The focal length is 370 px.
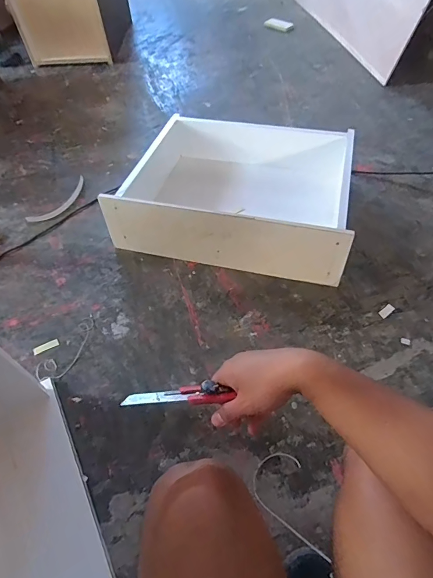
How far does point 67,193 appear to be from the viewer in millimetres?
1325

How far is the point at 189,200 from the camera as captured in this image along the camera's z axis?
1.25 meters

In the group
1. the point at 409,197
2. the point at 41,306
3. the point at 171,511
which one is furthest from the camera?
the point at 409,197

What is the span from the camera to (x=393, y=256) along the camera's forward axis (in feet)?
3.59

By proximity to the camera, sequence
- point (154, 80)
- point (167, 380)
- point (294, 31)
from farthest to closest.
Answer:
point (294, 31) > point (154, 80) > point (167, 380)

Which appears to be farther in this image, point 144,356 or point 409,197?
point 409,197

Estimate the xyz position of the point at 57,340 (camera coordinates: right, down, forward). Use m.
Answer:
(-0.413, 0.134, 0.974)

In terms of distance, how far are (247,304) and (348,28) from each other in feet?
5.45

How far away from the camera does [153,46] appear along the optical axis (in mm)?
2045

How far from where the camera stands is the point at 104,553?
0.70 metres

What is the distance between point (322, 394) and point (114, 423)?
1.963 ft

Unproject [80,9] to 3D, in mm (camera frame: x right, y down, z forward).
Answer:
(-641, -1311, 1754)

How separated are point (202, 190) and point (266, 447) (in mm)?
834

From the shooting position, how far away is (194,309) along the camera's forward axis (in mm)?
1011

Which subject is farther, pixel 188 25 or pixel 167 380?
pixel 188 25

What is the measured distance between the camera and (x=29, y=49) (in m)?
1.86

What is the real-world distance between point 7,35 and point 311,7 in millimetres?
1755

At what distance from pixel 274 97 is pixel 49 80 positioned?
1096mm

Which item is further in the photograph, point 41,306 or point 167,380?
point 41,306

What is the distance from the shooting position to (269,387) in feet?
1.35

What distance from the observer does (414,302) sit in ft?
3.27

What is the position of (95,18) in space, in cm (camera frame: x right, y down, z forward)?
(-58.4, -129.8, 179.8)

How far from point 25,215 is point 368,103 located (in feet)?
4.90
